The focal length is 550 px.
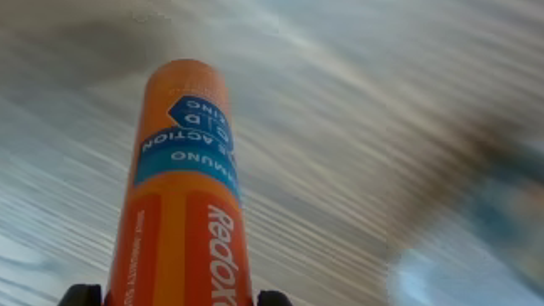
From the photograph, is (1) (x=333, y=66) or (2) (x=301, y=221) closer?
(1) (x=333, y=66)

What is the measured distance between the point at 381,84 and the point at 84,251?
0.167 meters

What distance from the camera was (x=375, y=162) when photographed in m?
0.283

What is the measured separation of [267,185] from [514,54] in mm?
130

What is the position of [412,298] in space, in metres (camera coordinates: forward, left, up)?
(0.320, -0.074, -0.079)

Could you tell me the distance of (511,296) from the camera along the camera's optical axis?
333 millimetres

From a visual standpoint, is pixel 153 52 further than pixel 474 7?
No

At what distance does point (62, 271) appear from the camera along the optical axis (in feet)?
0.889

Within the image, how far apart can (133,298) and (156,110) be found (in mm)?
58

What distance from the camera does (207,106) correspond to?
0.130 meters

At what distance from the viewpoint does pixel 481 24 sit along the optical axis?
26.6 centimetres

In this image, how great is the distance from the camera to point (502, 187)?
0.286 metres

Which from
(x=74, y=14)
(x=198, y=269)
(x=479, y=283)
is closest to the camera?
(x=198, y=269)

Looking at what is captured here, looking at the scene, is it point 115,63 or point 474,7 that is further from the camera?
point 474,7

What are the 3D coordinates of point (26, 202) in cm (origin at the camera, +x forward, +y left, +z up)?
(25.2, 12.0, -2.5)

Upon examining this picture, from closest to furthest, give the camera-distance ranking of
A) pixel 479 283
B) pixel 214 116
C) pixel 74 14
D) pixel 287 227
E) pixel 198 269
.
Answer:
pixel 198 269
pixel 214 116
pixel 74 14
pixel 287 227
pixel 479 283

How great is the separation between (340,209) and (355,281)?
4.6 centimetres

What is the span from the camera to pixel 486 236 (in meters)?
0.282

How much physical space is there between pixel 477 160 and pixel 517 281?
8.2 cm

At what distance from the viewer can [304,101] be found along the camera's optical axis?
0.861 ft

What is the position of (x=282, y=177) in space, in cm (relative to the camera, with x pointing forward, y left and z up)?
(27.5, -0.4, -1.2)

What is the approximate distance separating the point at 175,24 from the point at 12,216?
12.4 cm

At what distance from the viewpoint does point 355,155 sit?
27.9cm
